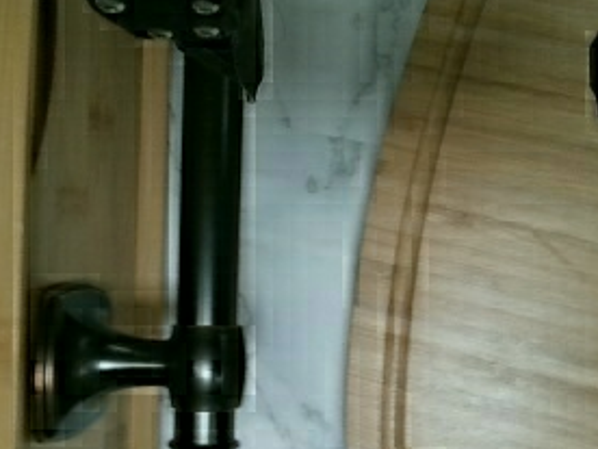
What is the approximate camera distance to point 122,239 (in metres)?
0.282

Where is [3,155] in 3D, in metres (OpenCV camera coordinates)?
(-0.086, -0.020, 0.194)

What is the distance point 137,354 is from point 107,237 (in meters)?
0.060

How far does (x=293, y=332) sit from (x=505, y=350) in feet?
0.309

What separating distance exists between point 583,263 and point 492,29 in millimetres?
107

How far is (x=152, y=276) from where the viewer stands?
0.307 meters

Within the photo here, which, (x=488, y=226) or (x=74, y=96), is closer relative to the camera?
(x=74, y=96)

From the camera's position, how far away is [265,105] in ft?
1.053

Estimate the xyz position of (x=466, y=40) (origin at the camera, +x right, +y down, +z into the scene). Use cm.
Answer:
(7.3, -8.0, 29.3)

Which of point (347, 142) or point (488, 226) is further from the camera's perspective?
point (347, 142)

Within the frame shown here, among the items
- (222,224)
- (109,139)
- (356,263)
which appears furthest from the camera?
(356,263)

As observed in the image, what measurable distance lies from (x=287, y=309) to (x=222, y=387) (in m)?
0.094

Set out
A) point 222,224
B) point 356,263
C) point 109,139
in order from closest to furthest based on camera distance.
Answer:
point 222,224 → point 109,139 → point 356,263

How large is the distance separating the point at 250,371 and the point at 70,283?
10.9 cm

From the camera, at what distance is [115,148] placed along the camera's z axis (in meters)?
0.275

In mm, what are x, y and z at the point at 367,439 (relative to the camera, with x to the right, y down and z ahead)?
(29, 93, 288)

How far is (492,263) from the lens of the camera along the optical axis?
286 millimetres

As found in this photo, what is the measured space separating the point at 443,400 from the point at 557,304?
63 millimetres

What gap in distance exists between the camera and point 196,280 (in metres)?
0.226

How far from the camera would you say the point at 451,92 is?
0.293 metres

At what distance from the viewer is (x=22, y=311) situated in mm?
193

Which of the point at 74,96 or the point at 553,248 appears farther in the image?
the point at 553,248

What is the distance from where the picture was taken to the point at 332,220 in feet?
1.026
